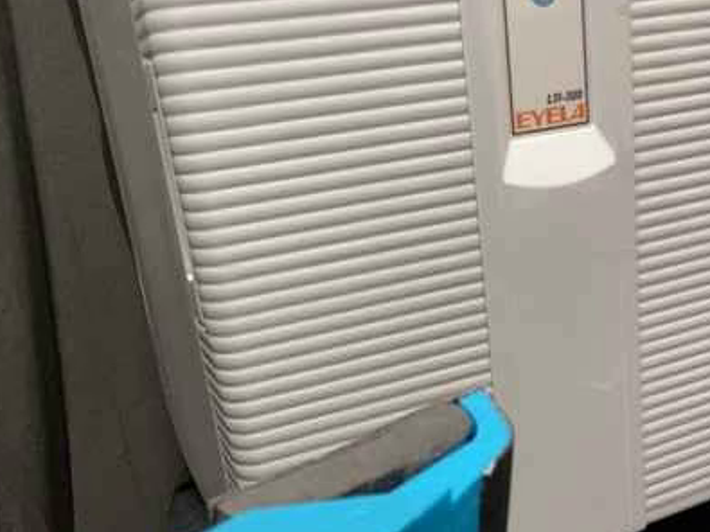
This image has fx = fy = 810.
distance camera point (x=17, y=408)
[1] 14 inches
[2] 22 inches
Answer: 2
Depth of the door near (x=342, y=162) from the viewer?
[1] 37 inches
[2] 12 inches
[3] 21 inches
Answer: 2
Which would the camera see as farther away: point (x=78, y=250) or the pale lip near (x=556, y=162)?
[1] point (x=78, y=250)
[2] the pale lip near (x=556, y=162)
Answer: 1
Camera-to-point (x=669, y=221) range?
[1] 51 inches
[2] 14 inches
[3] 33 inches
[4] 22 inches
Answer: 2
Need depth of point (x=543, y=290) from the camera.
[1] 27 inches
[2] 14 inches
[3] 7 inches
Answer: 2
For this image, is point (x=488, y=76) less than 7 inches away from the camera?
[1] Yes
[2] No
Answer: 2
